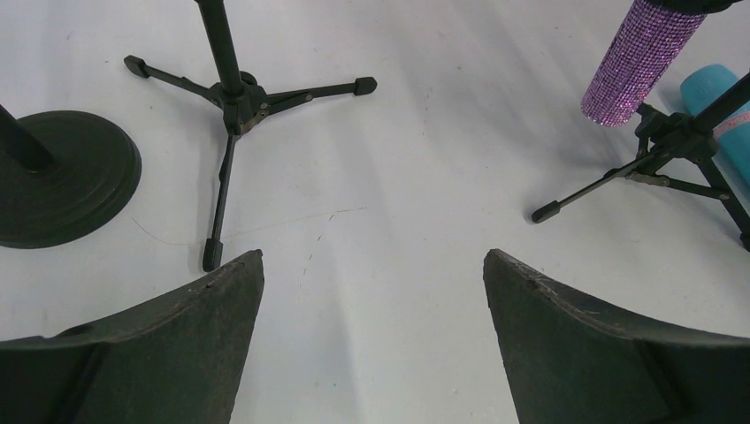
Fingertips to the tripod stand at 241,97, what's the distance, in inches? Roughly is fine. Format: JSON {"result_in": 7}
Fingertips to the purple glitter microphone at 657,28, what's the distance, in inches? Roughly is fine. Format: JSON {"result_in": 9}
